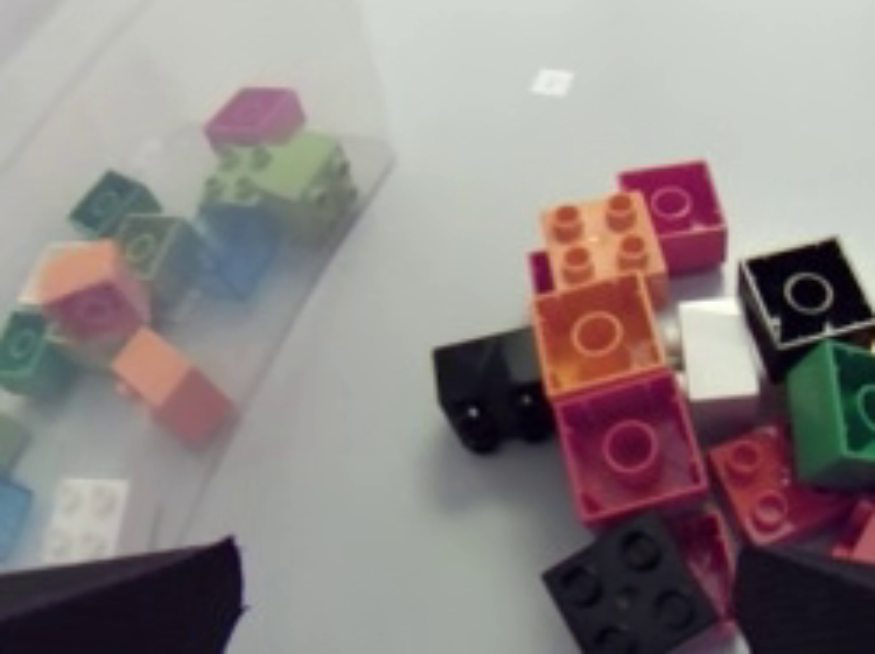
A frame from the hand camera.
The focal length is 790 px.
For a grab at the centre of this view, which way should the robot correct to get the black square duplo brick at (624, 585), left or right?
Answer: right
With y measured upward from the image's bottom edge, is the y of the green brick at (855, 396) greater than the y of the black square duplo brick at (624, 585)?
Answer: yes
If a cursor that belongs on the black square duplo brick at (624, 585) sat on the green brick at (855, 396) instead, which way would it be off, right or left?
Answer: right
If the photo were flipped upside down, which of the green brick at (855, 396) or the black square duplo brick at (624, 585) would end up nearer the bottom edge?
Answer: the green brick
